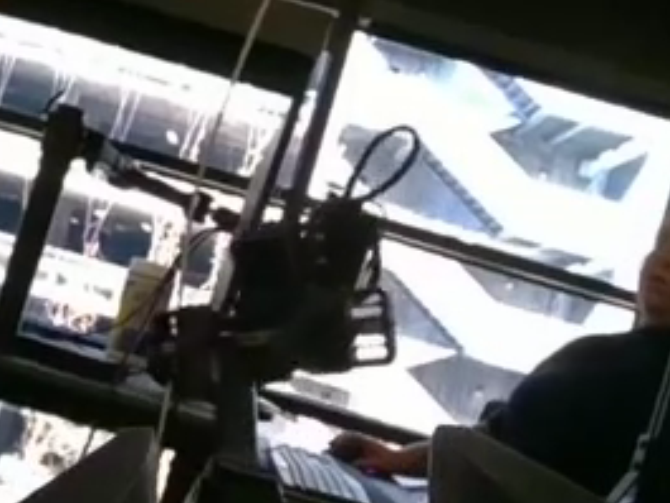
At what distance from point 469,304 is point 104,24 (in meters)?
1.94

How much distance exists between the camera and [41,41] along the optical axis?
333.3cm

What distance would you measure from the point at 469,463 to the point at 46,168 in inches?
49.72

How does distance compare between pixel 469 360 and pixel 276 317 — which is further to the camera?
pixel 469 360

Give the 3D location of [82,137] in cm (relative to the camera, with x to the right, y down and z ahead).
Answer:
(-39.9, -17.9, 126.1)

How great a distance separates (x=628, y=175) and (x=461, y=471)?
3856 millimetres

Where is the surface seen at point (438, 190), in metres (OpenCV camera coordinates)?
(0.422, -0.251, 3.646)

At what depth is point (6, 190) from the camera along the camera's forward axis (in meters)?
3.28

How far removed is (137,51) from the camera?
11.107ft

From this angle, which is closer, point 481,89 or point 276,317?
point 276,317

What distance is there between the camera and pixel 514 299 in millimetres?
3674

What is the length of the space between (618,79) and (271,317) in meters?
3.32

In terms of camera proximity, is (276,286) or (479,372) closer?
(276,286)

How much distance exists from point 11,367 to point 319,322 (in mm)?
722

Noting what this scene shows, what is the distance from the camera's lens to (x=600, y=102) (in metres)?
3.72

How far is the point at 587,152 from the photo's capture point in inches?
146.33

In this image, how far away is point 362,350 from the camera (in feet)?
1.93

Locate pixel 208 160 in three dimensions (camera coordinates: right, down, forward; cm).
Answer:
(-53.8, -37.7, 342.3)

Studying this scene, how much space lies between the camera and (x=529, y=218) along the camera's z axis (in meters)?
3.69

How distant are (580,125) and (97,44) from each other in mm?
2059

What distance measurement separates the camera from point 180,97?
3.41 metres
